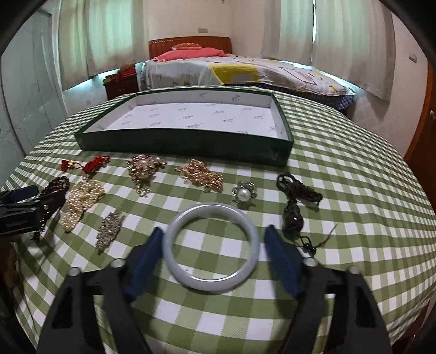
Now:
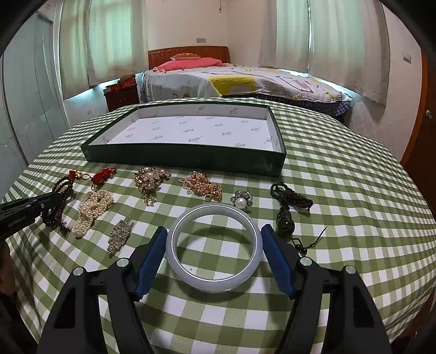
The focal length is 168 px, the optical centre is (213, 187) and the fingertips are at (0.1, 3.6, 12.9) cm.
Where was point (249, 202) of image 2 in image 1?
[253, 193]
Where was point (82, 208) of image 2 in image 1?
[71, 199]
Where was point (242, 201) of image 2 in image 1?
[245, 193]
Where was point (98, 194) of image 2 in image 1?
[89, 184]
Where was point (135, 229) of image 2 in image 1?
[125, 223]
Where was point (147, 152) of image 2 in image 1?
[143, 139]
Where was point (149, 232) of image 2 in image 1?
[141, 227]
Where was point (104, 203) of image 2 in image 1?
[94, 193]
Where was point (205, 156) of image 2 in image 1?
[205, 143]
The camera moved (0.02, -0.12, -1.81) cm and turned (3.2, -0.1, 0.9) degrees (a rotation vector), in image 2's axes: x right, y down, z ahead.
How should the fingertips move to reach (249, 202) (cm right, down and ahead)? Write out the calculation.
In image 1: (253, 193)
Lens distortion: small
Without the rotation = (253, 193) rotated by (-3.2, 0.1, -0.9) degrees = (254, 202)
Disparity in x = 254 − 249 = 5 px, too small to triangulate
Depth by eye ≈ 15.6 cm
Right of the camera ≈ 3.5 cm
Down from the camera ≈ 1.4 cm
From the fingertips = (right, down, depth) − fingertips = (3.5, 1.4, 15.6) − (0.1, 3.6, 12.9) = (3.4, -2.2, 2.7) cm
Between the fingers? no
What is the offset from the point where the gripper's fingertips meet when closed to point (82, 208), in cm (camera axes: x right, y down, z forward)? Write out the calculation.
In image 1: (71, 199)
Lens distortion: too large to triangulate
Depth by eye ≈ 14.6 cm
Right of the camera ≈ -14.8 cm
Down from the camera ≈ 2.4 cm
From the fingertips = (right, down, depth) − fingertips = (-14.8, 2.4, 14.6) − (0.1, 3.6, 12.9) = (-14.9, -1.2, 1.7) cm
Between the fingers? no
